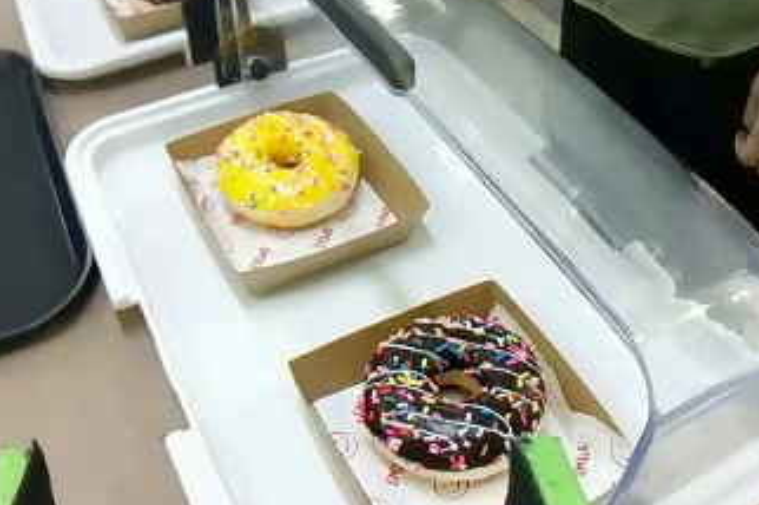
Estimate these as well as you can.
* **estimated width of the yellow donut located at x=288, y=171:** 9.0 centimeters
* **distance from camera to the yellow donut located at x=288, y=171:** 56.8 centimeters
